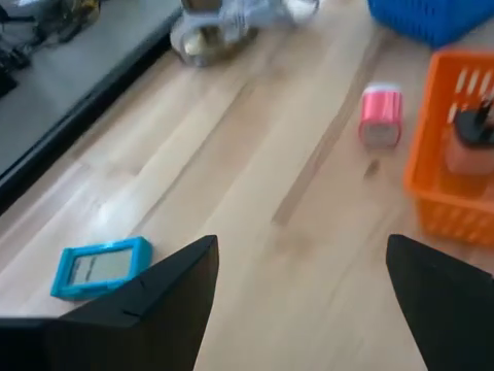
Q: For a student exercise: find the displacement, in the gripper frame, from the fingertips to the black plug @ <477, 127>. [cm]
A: 10.9 centimetres to the right; 2.3 centimetres up; 10.0 centimetres forward
